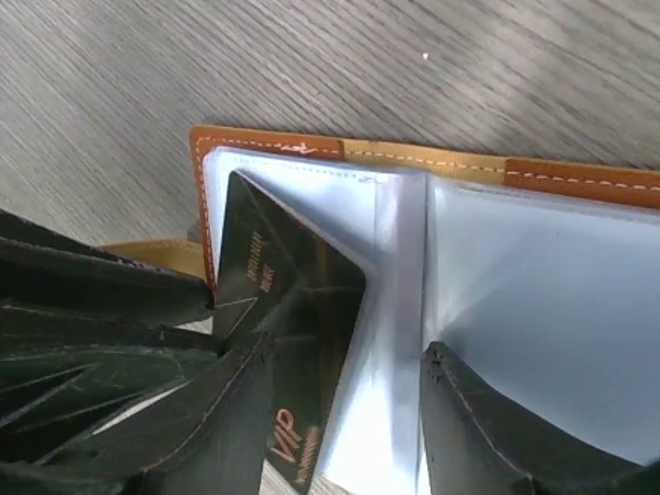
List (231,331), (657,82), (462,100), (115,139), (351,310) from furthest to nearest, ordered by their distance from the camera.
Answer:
(115,139)
(231,331)
(351,310)
(462,100)
(657,82)

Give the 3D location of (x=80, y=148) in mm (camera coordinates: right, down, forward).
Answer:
(-94, -37, 230)

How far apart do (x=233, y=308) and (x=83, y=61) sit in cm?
10.8

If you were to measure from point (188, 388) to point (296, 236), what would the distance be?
0.191 ft

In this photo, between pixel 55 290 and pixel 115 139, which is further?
pixel 115 139

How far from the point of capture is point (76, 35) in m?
0.212

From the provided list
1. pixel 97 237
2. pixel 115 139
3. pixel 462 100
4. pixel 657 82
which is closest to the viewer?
pixel 657 82

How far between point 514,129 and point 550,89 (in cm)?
1.1

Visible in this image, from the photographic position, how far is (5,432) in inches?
5.96

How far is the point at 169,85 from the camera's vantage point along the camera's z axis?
0.615ft

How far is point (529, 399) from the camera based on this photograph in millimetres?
131

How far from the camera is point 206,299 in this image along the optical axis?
18.9 centimetres

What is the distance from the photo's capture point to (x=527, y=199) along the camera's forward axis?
121 millimetres

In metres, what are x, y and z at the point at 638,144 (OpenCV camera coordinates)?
(0.057, -0.019, 0.108)

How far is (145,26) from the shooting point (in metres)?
0.187

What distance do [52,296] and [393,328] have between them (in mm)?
93

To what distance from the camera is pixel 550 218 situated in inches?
4.67

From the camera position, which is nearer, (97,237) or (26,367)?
(26,367)

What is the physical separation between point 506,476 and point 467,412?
0.029 m

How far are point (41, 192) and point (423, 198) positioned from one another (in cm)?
19.2

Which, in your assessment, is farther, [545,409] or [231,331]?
[231,331]

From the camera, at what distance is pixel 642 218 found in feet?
0.353

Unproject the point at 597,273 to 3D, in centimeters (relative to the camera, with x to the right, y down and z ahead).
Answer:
(5.3, 0.5, 11.5)
